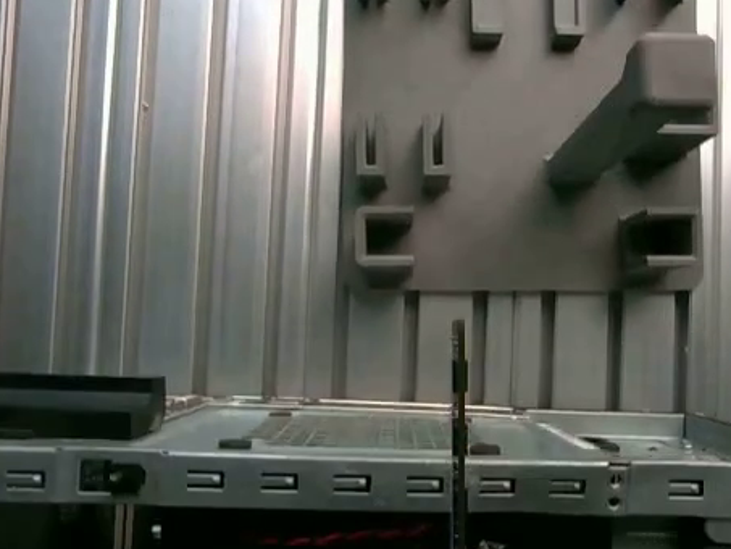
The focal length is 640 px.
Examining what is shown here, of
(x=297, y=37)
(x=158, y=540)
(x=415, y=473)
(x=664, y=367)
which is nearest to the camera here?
(x=415, y=473)

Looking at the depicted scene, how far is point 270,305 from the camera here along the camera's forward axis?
1.212ft

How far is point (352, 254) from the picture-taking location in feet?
1.205

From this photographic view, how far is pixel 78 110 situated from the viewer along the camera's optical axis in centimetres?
38.7

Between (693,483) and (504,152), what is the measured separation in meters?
0.226

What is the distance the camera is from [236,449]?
0.201 metres

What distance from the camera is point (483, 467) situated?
0.189 metres

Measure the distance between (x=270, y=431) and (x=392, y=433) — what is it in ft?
0.156

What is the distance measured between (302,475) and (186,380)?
19.3 centimetres

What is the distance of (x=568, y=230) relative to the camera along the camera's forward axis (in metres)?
0.361

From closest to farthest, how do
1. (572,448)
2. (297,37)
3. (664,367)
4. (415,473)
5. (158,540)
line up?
(415,473)
(572,448)
(158,540)
(664,367)
(297,37)

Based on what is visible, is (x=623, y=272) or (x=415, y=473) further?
(x=623, y=272)

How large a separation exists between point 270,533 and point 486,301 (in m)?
0.176

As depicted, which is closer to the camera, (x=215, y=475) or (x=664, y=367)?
(x=215, y=475)

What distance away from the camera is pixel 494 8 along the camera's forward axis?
1.205 feet

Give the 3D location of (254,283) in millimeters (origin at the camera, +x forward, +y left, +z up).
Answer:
(371, 63, -6)

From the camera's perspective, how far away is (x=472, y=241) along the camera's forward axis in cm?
36.3

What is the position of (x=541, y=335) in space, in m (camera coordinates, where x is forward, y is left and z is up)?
(0.363, -0.102, -0.035)

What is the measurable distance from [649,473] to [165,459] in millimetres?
148

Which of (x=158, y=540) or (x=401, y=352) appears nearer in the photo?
(x=158, y=540)

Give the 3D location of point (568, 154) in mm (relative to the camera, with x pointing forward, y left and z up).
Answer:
(327, -105, 62)

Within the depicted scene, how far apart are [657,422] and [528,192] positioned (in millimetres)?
150

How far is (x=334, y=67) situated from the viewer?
0.382 m
